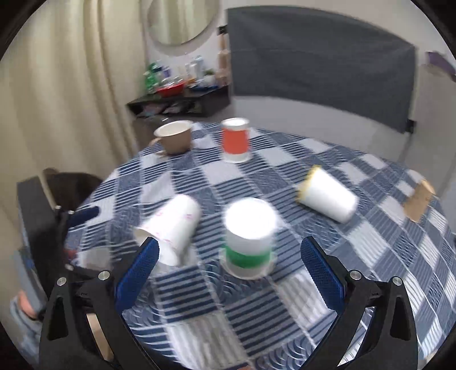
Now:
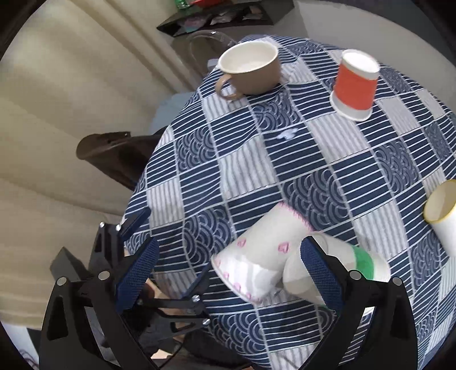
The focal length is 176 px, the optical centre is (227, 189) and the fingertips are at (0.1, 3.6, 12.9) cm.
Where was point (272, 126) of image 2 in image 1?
[179, 168]
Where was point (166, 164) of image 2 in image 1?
[108, 189]
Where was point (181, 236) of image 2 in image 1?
[106, 225]
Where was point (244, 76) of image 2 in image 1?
[168, 140]
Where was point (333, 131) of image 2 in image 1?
[218, 169]
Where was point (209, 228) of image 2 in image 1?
[126, 219]
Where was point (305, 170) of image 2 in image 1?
[194, 189]
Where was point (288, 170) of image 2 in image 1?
[183, 189]
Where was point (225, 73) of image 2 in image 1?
[157, 137]
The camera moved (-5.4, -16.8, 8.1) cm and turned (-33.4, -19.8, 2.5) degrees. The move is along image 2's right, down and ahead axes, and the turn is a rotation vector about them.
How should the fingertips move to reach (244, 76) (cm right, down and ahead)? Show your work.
Same point in image 1: (168, 140)
Lens distortion: too large to triangulate
Estimated depth ≈ 21.5 cm
Right of the camera ≈ 2.6 cm
Down from the camera ≈ -16.2 cm
Offset = (right, down, depth) − fingertips = (2.6, -16.2, 21.5) − (0.1, 3.6, 12.9) = (2.5, -19.8, 8.6) cm
If I closed now, would that point be between the fingertips? no
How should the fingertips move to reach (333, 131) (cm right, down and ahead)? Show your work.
Same point in image 1: (218, 169)
Lens distortion: too large to triangulate
Estimated depth ≈ 20.4 cm
Right of the camera ≈ 14.9 cm
Down from the camera ≈ -8.1 cm
Offset = (right, down, depth) − fingertips = (14.9, -8.1, 20.4) − (0.1, 3.6, 12.9) = (14.8, -11.7, 7.5) cm
If I closed now, would that point be between the fingertips? no
